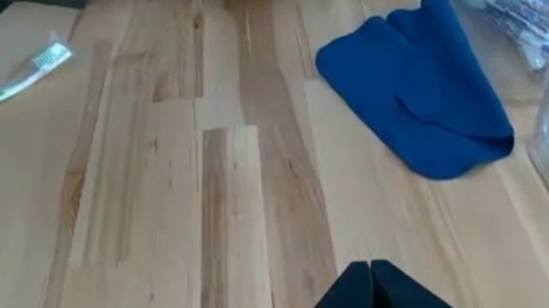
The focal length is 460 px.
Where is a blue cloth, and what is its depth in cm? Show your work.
Position in the image: (400, 66)
Edges: (363, 120), (476, 63)
Size in the image = sqrt((476 - 363)^2 + (120 - 63)^2) = 127 px
True size: about 11.2 cm
Depth = focal length * true size / size in the image = 460 * 11.2 / 127 = 40.6 cm
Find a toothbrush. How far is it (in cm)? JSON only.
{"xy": [57, 55], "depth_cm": 40.9}
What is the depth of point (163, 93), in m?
0.395
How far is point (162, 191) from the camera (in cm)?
33.4
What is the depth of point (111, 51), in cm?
42.9
